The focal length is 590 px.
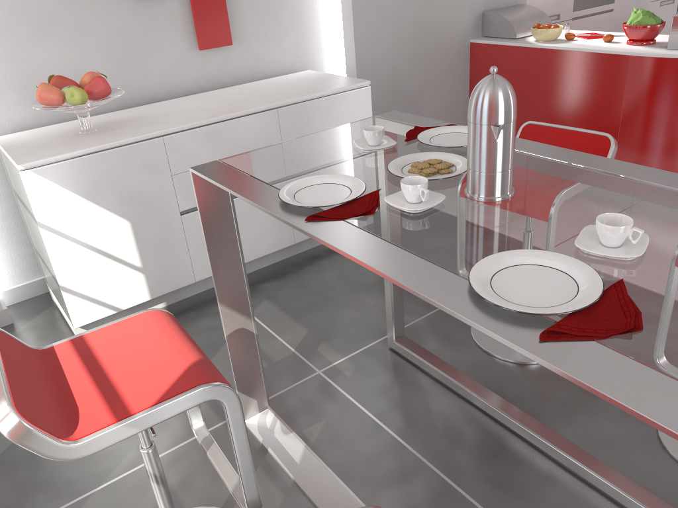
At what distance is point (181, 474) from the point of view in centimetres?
199

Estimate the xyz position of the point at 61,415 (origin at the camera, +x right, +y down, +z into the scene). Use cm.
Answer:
(-56, 33, 118)

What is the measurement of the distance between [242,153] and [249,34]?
75.5 inches

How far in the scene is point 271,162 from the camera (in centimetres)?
171

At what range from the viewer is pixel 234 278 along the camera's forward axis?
1.91 m

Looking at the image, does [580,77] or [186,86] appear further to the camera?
[580,77]

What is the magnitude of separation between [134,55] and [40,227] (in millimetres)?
1150

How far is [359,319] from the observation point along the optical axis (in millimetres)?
2727

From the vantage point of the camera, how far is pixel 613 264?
103cm

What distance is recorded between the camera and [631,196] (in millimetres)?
1286

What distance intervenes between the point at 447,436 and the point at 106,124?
6.93 ft

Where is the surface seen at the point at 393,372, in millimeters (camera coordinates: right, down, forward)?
(221, 478, 2374)

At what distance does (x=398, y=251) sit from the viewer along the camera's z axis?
1145 millimetres

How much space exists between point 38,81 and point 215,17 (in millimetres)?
978

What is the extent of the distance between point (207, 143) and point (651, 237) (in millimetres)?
2114

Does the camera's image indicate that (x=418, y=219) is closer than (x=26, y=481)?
Yes

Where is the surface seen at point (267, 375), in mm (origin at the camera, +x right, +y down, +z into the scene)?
(-294, 501, 2421)

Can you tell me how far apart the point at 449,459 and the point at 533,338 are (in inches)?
48.3

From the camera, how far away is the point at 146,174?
8.69ft

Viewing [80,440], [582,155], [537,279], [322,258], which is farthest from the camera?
[322,258]

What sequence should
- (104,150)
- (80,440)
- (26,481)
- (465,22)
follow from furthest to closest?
(465,22) → (104,150) → (26,481) → (80,440)

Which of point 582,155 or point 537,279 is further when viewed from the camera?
point 582,155

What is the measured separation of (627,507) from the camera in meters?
1.72
